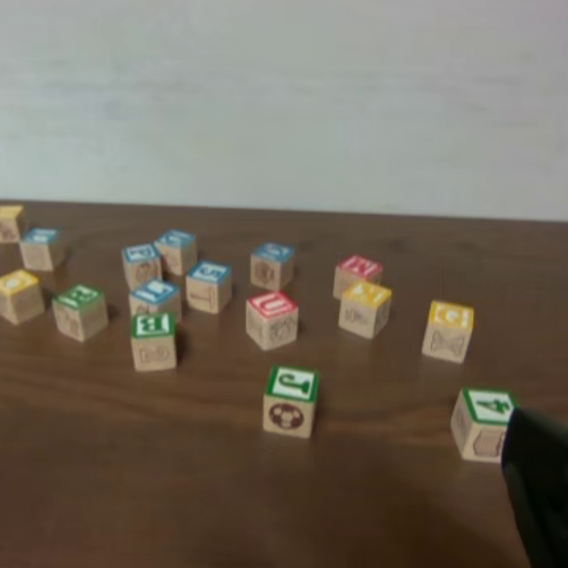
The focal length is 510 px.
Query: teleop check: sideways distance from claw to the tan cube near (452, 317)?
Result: It's 16.1 cm to the right.
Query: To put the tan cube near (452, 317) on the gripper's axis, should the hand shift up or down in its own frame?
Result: You'd move down.
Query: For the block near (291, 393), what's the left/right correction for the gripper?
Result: 3.6 cm to the right or so.
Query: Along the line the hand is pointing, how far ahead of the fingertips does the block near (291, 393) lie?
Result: Looks like 18.1 cm.
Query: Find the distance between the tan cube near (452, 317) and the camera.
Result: Close to 37.3 cm.
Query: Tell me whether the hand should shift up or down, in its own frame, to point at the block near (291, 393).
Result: It's down.
